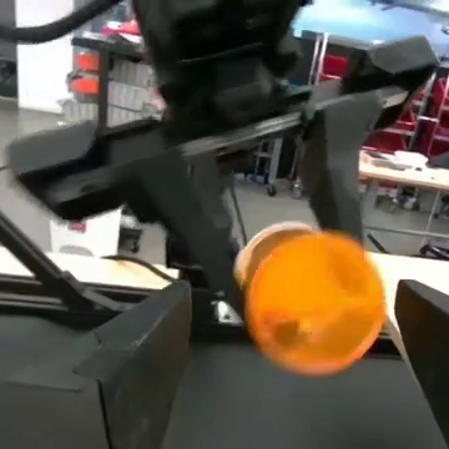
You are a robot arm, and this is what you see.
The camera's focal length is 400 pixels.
**Teleop here, how wide is the bottle so I can set the jaws (cm)? Leave out the unit.**
4.0

